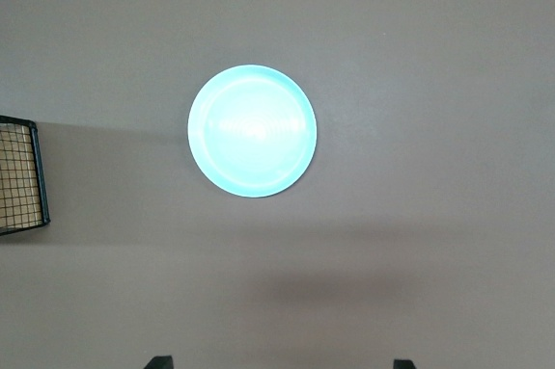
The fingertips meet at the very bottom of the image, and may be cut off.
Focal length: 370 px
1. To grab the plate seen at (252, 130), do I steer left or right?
left
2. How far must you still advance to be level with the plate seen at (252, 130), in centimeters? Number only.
40.8
